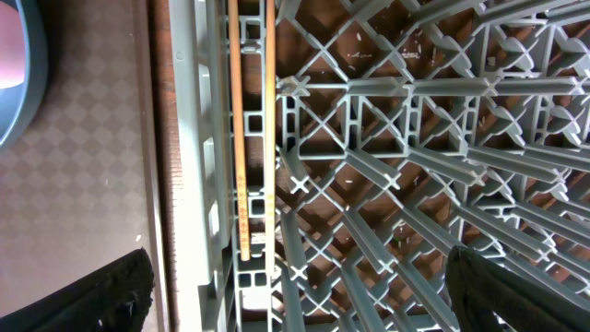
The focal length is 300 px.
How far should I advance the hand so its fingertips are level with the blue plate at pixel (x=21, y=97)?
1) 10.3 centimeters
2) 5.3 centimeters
1) 10.3 centimeters
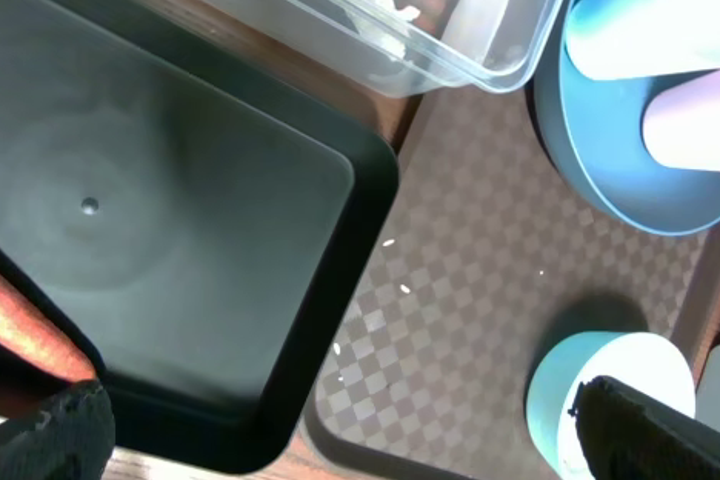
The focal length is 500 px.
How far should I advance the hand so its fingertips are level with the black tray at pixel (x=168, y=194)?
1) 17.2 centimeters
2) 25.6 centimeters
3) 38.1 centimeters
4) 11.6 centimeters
1) 17.2 centimeters
